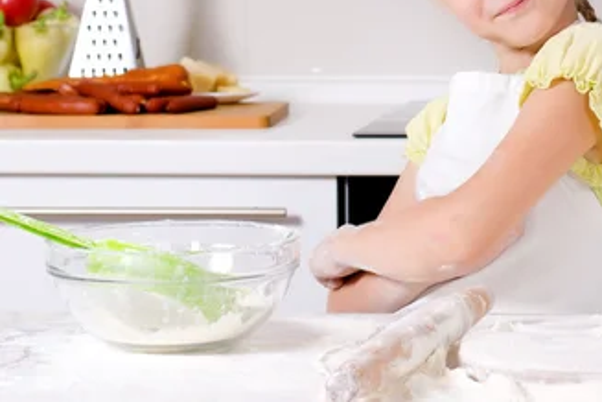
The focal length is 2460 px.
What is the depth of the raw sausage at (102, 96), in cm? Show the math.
Edges: (70, 84), (141, 111)
Actual span ≈ 9.5 cm
Span in pixels = √((141 − 70)² + (111 − 84)²) = 76 px
Depth = focal length × actual span / span in pixels = 2460 × 9.5 / 76 = 307.5 cm
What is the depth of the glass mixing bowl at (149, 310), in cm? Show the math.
Edges: (45, 266), (298, 266)
Actual span ≈ 20.0 cm
Span in pixels = 298 − 45 = 253 px
Depth = focal length × actual span / span in pixels = 2460 × 20.0 / 253 = 194.5 cm
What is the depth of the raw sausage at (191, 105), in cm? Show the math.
Edges: (164, 108), (218, 101)
Actual span ≈ 6.9 cm
Span in pixels = √((218 − 164)² + (108 − 101)²) = 54 px
Depth = focal length × actual span / span in pixels = 2460 × 6.9 / 54 = 314.3 cm
